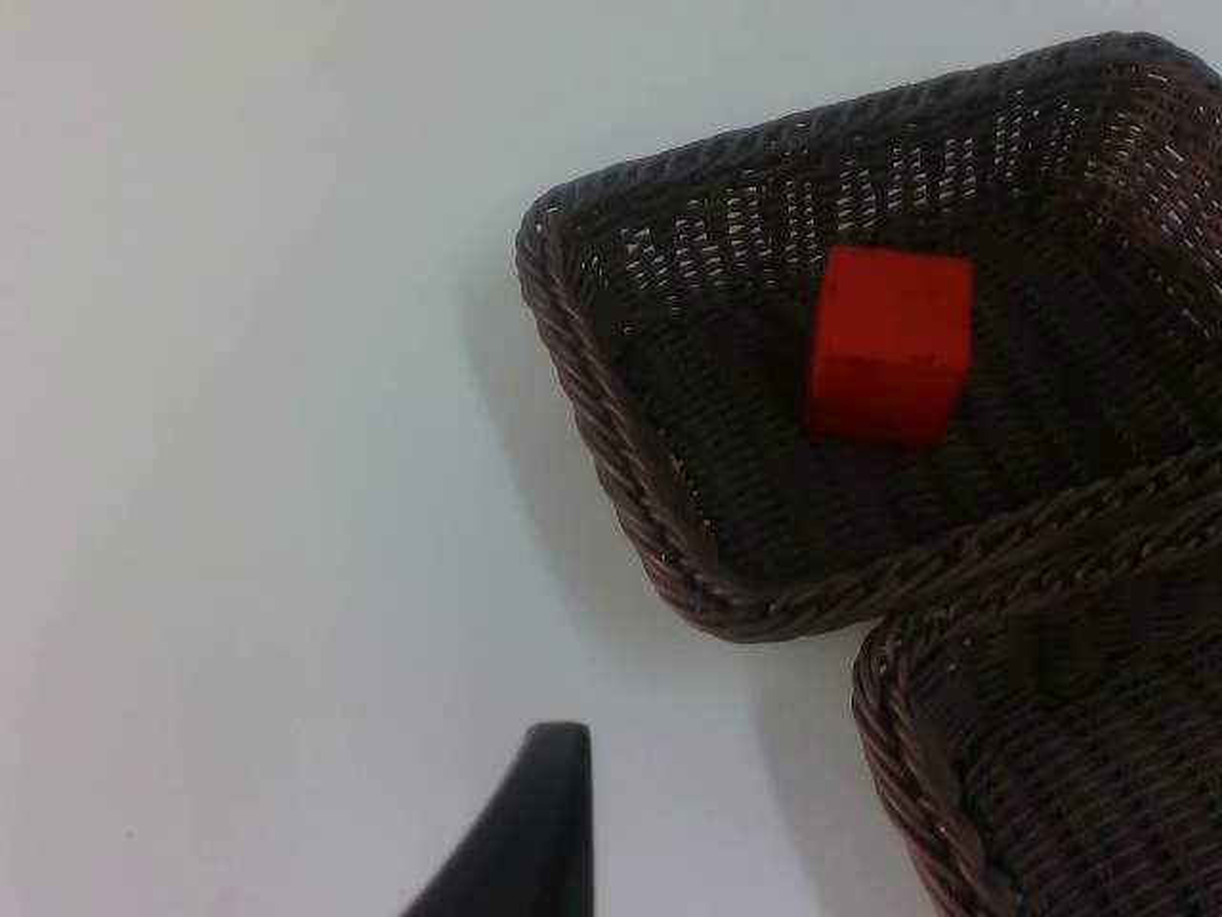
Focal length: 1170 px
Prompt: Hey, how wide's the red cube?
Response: ~5.1 cm

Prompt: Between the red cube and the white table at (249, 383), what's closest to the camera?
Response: the red cube

